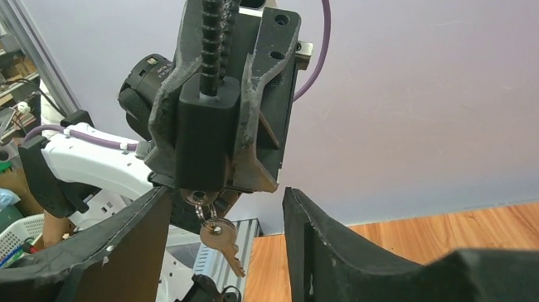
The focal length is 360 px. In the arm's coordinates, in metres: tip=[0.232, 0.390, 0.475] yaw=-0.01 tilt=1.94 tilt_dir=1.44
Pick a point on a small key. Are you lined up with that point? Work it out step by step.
Small key: at (219, 237)
Spot straight below the gripper: (222, 195)
Offset right in the picture: about -0.005 m
Offset up in the picture: about -0.010 m
Picture right, in the arm's axes = (cos(yaw), sin(yaw)) = (cos(-0.01), sin(-0.01)) = (1.000, -0.010)
Picture up, in the arm's axes = (-sin(yaw), cos(yaw)) = (0.010, 1.000)
Move = offset right * picture right + offset up * picture up = -0.005 * (1.000, -0.010) + (-0.010) * (0.010, 1.000) = (-0.005, -0.010) m
New position = tip + move = (0.232, 0.390) + (-0.005, -0.010) = (0.227, 0.380) m
Distance to move = sqrt((-0.005)^2 + (-0.010)^2) = 0.011 m
Lined up (within 0.02 m)? 0.011 < 0.02, so yes
